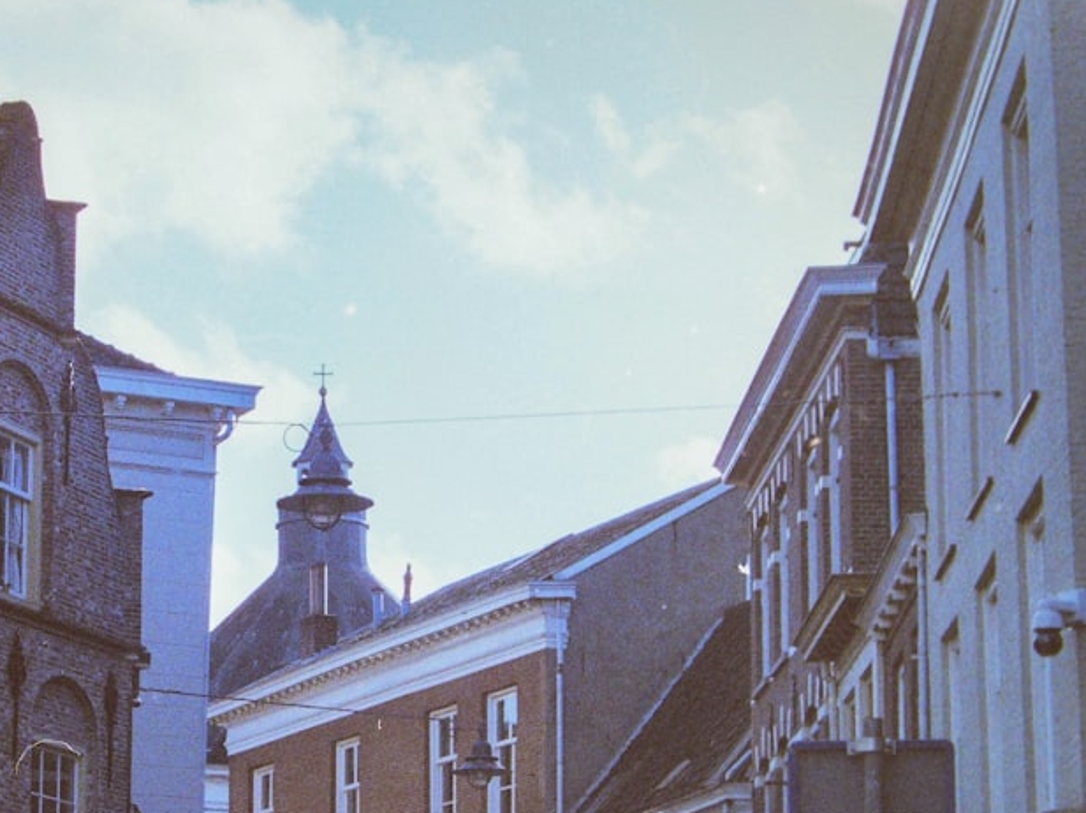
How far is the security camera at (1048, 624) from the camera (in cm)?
1829.7
